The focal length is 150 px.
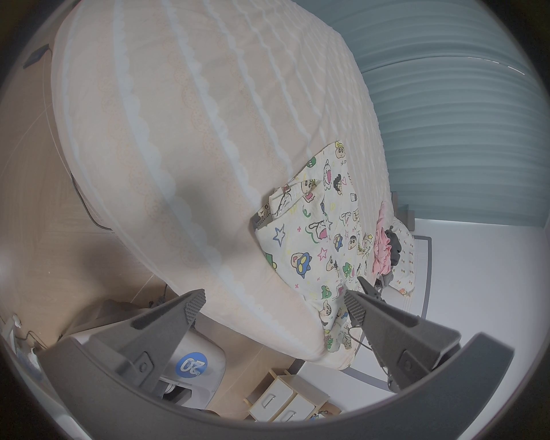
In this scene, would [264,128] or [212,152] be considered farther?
[264,128]

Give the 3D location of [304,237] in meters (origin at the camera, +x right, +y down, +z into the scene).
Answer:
(0.045, 0.026, 0.221)

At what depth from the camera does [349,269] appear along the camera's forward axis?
411 millimetres

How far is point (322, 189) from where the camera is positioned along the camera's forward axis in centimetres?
24.7

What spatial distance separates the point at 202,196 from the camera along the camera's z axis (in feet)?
0.45

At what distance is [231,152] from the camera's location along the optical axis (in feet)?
0.50

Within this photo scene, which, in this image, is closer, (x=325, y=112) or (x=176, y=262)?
(x=176, y=262)

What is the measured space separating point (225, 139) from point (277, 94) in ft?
0.45

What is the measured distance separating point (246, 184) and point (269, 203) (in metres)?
0.04

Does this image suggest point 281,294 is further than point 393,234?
No

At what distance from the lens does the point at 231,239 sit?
0.16 m

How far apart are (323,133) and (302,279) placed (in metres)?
0.30

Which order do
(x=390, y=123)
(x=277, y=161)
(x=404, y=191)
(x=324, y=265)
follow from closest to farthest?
1. (x=277, y=161)
2. (x=324, y=265)
3. (x=390, y=123)
4. (x=404, y=191)

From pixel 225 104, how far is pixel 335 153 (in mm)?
265

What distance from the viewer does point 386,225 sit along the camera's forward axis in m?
0.94

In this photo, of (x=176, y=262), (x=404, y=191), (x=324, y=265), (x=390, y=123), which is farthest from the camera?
(x=404, y=191)

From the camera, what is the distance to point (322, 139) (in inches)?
11.06

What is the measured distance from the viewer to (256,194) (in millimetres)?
181

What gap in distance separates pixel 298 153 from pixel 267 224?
14.0cm

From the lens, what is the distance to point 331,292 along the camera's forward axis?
0.31m

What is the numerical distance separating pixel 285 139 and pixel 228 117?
0.10 metres

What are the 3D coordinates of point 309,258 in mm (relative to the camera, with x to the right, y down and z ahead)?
(59, 65, 243)

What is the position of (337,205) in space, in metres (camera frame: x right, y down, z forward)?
(0.145, -0.034, 0.326)
